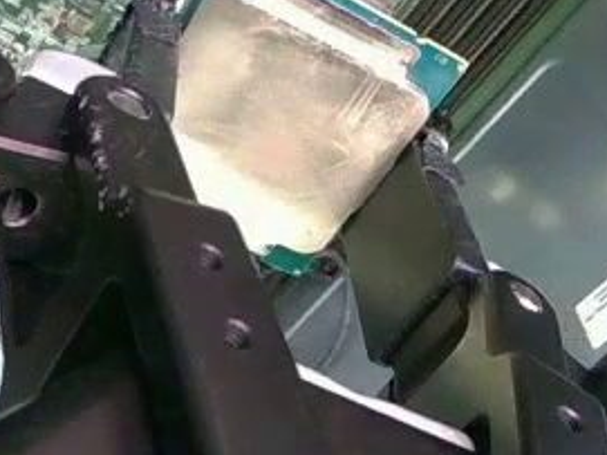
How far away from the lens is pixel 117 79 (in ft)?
0.375

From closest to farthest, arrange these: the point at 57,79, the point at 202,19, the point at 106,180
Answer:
the point at 106,180
the point at 57,79
the point at 202,19

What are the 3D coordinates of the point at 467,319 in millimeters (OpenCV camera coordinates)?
(21, 12, 120)

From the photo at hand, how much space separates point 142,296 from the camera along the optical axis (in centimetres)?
8.1

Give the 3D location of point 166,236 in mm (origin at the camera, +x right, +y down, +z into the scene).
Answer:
(-13, 1, 85)

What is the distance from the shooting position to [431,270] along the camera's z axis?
5.19 inches

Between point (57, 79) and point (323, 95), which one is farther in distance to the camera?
point (323, 95)

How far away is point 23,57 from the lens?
0.304m

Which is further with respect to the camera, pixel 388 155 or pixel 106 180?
pixel 388 155

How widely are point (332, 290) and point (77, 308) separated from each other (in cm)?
27.8

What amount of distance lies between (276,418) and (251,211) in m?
0.082

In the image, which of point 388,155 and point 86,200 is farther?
point 388,155

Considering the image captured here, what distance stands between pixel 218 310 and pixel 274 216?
75 mm

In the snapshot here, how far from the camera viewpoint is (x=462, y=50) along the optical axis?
1.019ft

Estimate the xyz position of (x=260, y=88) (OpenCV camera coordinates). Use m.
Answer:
(-0.007, -0.023, 0.143)

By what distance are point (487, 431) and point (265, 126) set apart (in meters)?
0.066

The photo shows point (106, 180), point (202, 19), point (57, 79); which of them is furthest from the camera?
point (202, 19)

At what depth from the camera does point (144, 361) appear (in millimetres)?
78

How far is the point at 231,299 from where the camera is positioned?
0.082 m

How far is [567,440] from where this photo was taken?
0.094 metres

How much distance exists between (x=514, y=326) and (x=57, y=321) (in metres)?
0.056

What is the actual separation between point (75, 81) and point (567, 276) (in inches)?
7.05

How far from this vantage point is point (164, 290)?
79 mm
